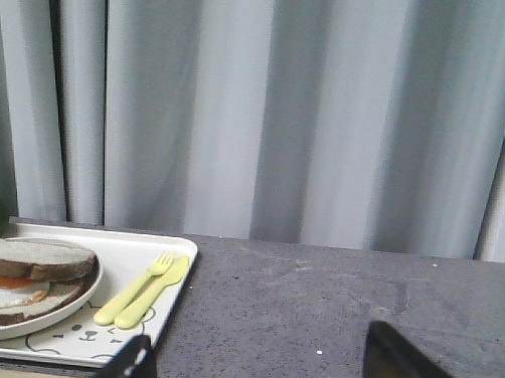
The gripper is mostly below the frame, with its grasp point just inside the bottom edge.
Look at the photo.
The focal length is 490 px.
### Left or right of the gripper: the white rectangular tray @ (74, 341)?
left

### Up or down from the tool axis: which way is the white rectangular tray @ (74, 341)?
down

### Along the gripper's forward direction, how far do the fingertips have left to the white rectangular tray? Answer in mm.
314

